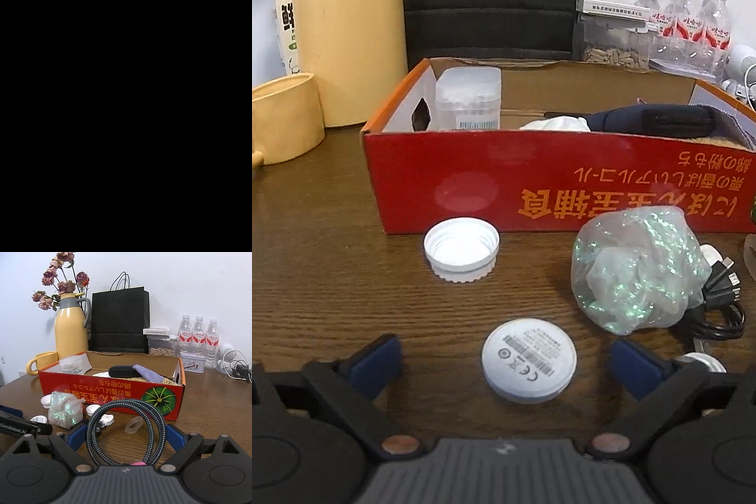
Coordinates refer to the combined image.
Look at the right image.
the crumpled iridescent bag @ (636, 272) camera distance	144 mm.
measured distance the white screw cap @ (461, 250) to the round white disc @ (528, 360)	71 mm.
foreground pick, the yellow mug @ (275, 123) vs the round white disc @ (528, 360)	The round white disc.
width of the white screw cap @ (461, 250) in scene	40 mm.
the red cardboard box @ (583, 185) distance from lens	201 mm.
